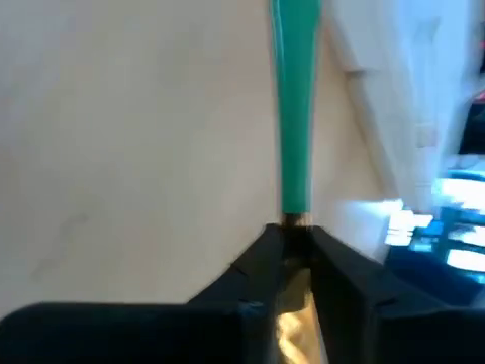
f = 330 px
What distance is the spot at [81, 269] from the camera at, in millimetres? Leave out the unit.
121
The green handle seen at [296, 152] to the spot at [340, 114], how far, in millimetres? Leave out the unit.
176
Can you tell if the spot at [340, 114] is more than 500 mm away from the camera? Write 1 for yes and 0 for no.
0
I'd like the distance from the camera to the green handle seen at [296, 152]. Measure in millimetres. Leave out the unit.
98
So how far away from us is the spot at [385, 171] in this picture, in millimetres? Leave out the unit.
358
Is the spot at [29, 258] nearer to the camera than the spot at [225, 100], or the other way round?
spot at [29, 258]
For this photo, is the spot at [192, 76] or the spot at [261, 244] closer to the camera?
spot at [261, 244]
